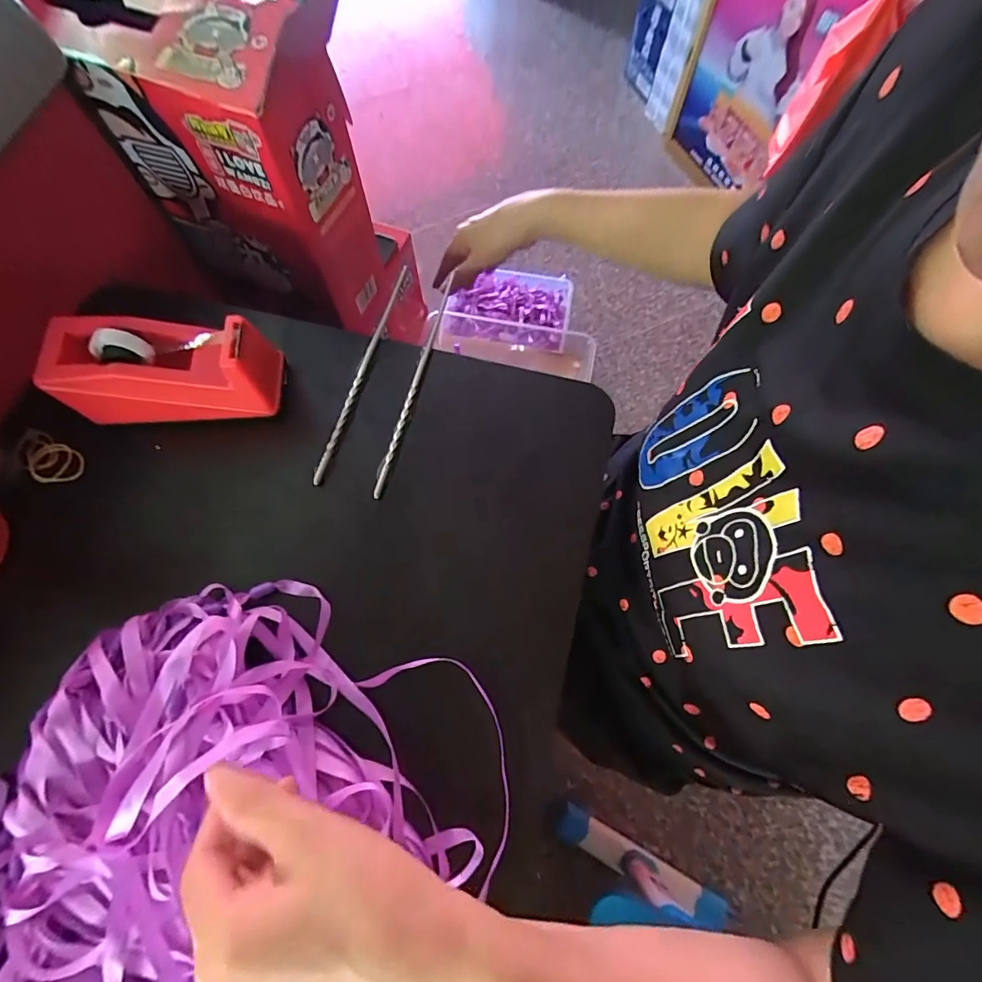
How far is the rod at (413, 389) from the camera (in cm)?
40.4
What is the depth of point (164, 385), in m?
0.34
